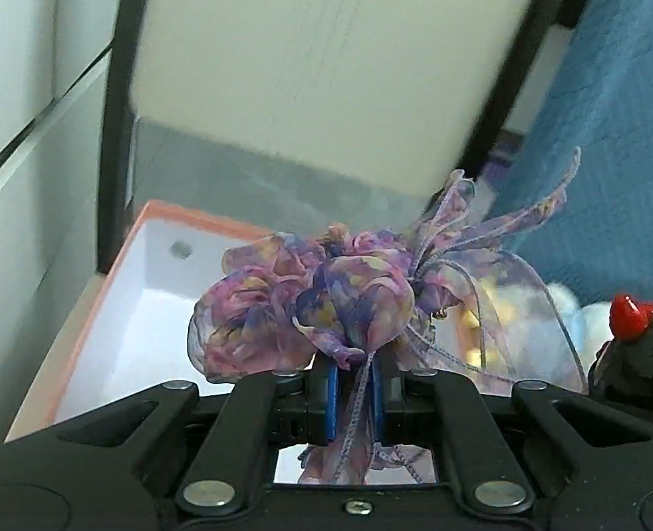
Find the distance between the spot at (549, 158) and the purple organza bow located at (334, 303).
36.5 centimeters
How much greater is the camera distance to the spot at (111, 297) than to the purple organza bow located at (334, 303)?
27.6 centimeters
Is the gap between the camera and the spot at (549, 158) smaller than 26 centimeters?
no
depth from camera for the spot at (540, 409)
8.3 centimeters
Who's closer to the camera, the spot at (540, 448) or the spot at (356, 86)?
the spot at (540, 448)
what is distance between the spot at (330, 42) and the spot at (356, 86)
4.7 centimeters
